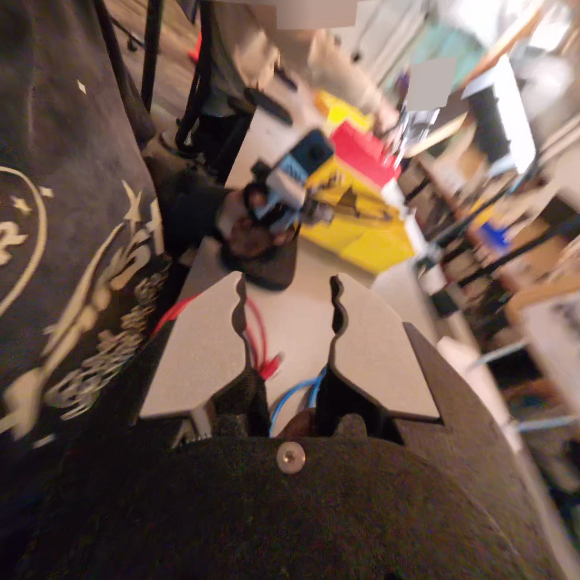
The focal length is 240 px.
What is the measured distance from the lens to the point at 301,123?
95.3 centimetres

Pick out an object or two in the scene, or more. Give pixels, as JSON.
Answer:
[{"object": "blue cord", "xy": [291, 395]}, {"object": "red cord", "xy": [271, 366]}]

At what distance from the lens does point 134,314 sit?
27.2 centimetres

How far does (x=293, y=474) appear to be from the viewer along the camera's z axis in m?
0.048

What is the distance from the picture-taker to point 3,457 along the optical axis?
0.180m

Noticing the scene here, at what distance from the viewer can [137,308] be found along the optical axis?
0.910 feet

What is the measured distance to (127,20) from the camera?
2.100m

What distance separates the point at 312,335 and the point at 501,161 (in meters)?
0.783

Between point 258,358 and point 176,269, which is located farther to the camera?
point 176,269

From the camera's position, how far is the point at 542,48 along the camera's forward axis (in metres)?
3.606

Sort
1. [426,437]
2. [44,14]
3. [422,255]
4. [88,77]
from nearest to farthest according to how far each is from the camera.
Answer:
[426,437]
[44,14]
[88,77]
[422,255]

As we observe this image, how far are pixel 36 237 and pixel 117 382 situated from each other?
156mm

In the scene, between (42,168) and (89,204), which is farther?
(89,204)

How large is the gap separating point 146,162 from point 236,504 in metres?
0.410

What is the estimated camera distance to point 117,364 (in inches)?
9.78

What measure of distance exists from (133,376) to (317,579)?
0.206 feet

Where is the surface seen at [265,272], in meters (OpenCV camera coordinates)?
(-0.037, -0.028, 0.377)

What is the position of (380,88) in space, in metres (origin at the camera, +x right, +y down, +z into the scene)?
(1.698, -3.761, 4.552)
